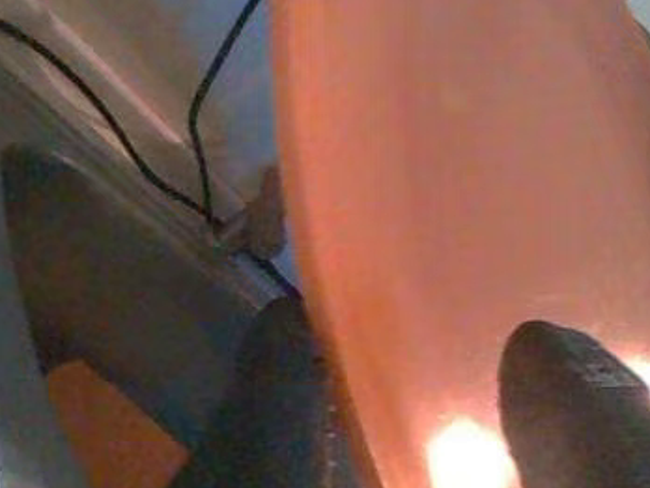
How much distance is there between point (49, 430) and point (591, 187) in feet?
0.583

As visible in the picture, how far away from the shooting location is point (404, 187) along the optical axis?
0.134m

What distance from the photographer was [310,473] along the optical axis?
69 millimetres

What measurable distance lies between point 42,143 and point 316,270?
38.8 cm

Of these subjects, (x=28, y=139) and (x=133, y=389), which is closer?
(x=28, y=139)

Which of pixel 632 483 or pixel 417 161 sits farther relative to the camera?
pixel 417 161

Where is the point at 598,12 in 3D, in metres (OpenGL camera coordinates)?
(0.084, 0.071, -0.231)

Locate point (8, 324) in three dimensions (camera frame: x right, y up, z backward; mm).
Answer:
(-105, -27, -254)

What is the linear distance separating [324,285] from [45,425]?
16.8cm

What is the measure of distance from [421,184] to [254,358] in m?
0.067

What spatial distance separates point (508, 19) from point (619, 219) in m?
0.075

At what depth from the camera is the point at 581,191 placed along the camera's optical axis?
21.4 cm

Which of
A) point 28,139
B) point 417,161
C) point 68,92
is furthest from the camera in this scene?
point 68,92

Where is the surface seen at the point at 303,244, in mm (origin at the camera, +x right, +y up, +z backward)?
(-2, 0, -91)

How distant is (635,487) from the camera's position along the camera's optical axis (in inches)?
2.58

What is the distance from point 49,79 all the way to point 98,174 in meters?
0.090

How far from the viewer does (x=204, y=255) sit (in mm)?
588

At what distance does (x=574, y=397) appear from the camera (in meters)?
0.080

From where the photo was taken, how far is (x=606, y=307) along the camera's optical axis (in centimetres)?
21.0

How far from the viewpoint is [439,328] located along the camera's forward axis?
0.440 feet

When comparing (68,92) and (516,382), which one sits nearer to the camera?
(516,382)

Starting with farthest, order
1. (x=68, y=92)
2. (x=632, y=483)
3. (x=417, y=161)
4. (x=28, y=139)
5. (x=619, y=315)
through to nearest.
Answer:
1. (x=68, y=92)
2. (x=28, y=139)
3. (x=619, y=315)
4. (x=417, y=161)
5. (x=632, y=483)

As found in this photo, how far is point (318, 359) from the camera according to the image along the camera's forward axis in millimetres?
86
